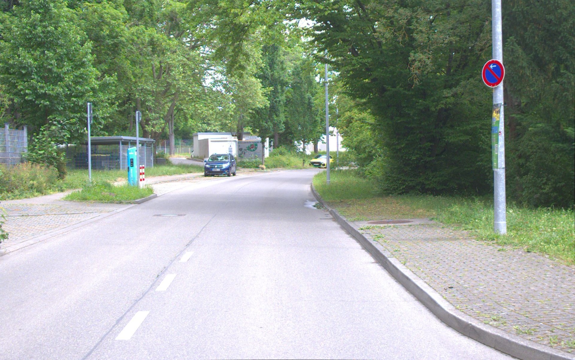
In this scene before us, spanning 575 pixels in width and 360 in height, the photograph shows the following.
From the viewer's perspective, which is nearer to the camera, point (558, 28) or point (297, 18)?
point (558, 28)

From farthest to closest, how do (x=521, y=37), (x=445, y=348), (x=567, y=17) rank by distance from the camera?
(x=521, y=37)
(x=567, y=17)
(x=445, y=348)

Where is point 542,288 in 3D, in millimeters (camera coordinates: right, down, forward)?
(2658, 1152, 10608)

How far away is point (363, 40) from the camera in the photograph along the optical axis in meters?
28.0

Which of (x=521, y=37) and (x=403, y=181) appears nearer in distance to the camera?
(x=521, y=37)

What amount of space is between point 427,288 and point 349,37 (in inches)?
700

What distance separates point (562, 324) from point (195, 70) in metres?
66.6

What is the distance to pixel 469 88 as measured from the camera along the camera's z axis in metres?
24.9

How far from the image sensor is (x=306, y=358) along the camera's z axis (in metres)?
7.88

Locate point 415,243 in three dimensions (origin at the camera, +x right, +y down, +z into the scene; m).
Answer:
(2.01, 1.03, 15.83)

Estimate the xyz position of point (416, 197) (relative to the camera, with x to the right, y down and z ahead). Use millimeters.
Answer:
(3774, 615, 29574)

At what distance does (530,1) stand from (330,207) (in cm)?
1215

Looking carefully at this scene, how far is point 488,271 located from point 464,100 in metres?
17.6

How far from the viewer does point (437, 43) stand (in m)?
28.7

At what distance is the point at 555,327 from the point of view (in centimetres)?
850

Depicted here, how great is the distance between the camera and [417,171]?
31217 mm

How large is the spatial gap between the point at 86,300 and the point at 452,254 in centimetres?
535

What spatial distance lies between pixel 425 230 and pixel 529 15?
4379 mm

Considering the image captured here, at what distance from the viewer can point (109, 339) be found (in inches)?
341

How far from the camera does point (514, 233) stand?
15486mm

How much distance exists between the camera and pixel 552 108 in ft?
78.1

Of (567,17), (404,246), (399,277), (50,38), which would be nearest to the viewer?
(399,277)
